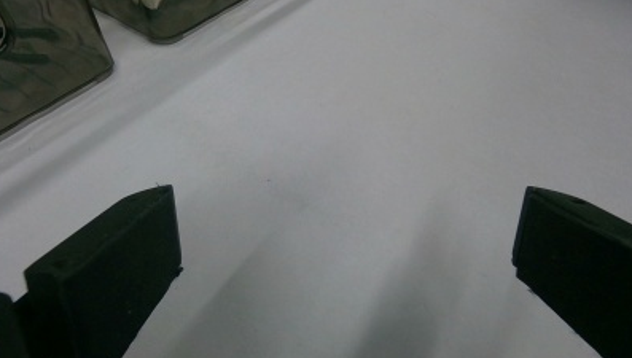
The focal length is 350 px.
How far back from the lens is the spot at pixel (188, 132)? (Unit: millimetres) Leave out the unit.
152

How far is the spot at pixel (499, 151) from the spot at pixel (612, 54)? (Unit: millimetres) Leave out the unit.
146

Next: depth of the spot at pixel (499, 151) minus depth of the spot at pixel (553, 328). (Unit: millimetres) Leave out the unit.
47

depth of the spot at pixel (45, 159)
(Unit: millimetres) Leave out the unit.
136

Camera distance of the spot at pixel (401, 73)? (Unit: millimetres) Leave out the unit.
193

Depth reading at the spot at pixel (308, 264)? (Unit: millimetres) Leave out the unit.
123

